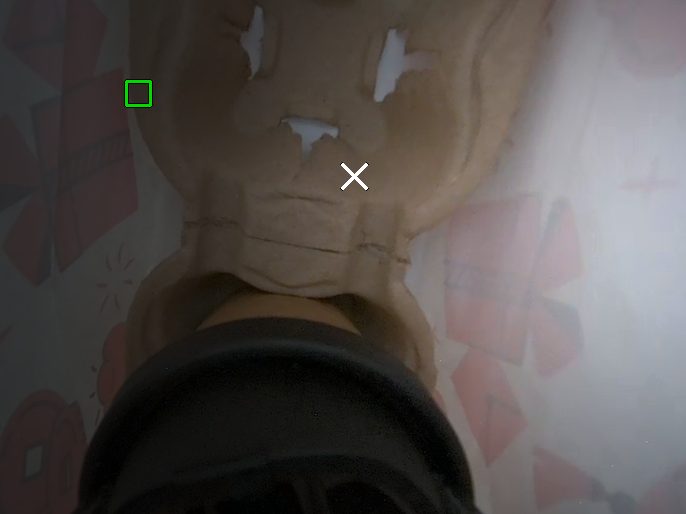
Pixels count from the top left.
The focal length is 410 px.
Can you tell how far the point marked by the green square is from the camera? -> approximately 11.2 centimetres
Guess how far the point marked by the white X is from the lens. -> approximately 13.0 centimetres
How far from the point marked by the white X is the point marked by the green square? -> approximately 6.8 centimetres
